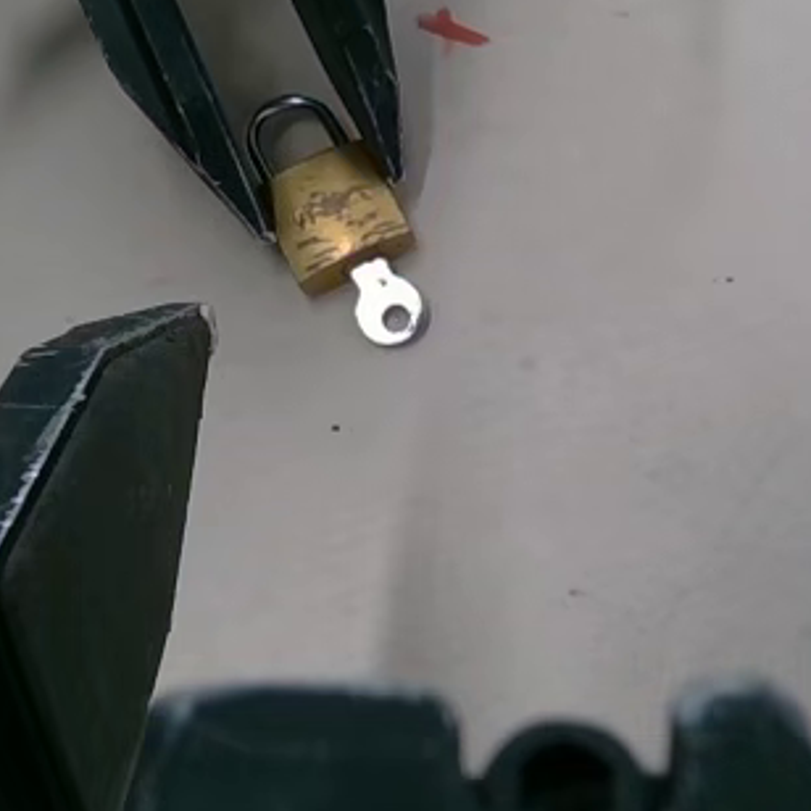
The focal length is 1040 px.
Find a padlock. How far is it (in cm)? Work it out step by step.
Pixel: (340, 222)
Edge pixels: (283, 249), (391, 195)
Apparent size = √((391 - 283)² + (249 - 195)²) = 121 px
Real size ≈ 2.2 cm
Distance = focal length · real size / apparent size = 1040 · 2.2 / 121 = 18.9 cm
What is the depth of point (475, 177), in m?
0.194
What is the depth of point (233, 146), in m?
0.184
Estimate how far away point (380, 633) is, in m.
0.159
